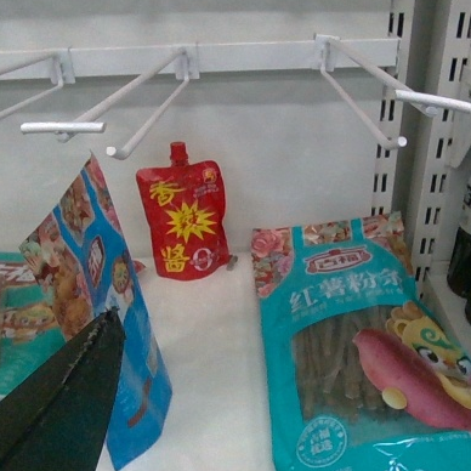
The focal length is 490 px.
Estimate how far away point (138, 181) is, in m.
0.549
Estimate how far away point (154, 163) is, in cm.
59.8
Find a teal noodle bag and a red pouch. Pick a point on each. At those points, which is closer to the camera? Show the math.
Teal noodle bag: at (385, 413), depth ≈ 38.5 cm
Red pouch: at (183, 194), depth ≈ 57.0 cm
Comparison: 38.5 < 57.0
Closer: teal noodle bag
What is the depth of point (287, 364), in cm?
46.4
